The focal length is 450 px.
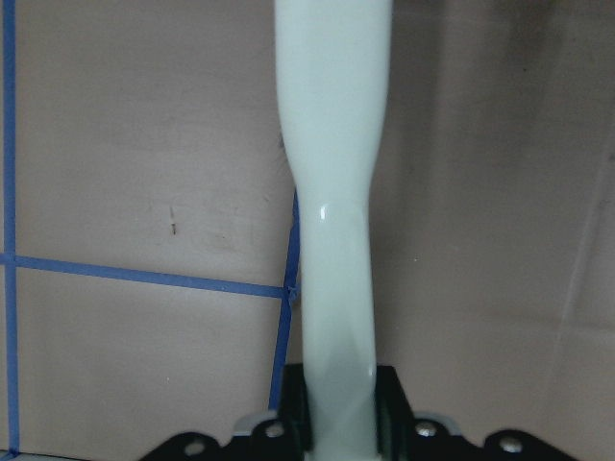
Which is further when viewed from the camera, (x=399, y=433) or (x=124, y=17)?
(x=124, y=17)

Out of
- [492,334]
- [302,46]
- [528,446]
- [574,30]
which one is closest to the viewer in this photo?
[528,446]

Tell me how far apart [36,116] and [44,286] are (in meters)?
0.143

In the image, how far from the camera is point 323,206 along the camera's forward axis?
154mm

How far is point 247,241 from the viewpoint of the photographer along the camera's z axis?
14.72 inches

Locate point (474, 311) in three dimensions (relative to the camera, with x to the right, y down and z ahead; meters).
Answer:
(0.141, 0.068, 0.382)

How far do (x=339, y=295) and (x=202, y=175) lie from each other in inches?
9.53

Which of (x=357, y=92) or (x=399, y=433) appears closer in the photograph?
(x=399, y=433)

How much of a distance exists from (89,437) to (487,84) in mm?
464

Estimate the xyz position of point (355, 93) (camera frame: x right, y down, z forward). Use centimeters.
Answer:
(1.6, -4.8, 15.4)

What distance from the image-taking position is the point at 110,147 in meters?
0.361

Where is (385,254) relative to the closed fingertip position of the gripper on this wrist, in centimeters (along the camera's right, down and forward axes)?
(5.1, -3.9, 21.4)

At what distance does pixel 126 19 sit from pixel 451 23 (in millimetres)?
248

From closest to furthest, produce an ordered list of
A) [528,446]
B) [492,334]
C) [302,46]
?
1. [528,446]
2. [302,46]
3. [492,334]

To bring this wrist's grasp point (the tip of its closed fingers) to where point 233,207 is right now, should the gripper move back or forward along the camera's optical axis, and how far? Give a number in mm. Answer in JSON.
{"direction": "forward", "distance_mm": 208}

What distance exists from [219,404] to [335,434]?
288 mm

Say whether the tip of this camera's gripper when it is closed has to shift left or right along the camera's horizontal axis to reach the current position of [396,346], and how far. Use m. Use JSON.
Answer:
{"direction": "right", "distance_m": 0.063}

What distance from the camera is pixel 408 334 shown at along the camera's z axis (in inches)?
15.25

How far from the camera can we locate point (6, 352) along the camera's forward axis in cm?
39.7

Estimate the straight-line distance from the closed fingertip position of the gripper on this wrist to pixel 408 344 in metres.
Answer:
0.244

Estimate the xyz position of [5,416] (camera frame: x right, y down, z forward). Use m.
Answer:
(-0.283, 0.171, 0.411)

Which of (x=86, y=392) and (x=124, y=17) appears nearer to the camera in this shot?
(x=124, y=17)

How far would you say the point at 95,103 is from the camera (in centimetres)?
35.4

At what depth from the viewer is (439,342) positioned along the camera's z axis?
38.8cm

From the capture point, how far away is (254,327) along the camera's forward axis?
0.389m

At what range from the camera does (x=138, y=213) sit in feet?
1.217

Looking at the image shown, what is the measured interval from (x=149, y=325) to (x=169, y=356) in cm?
3.4
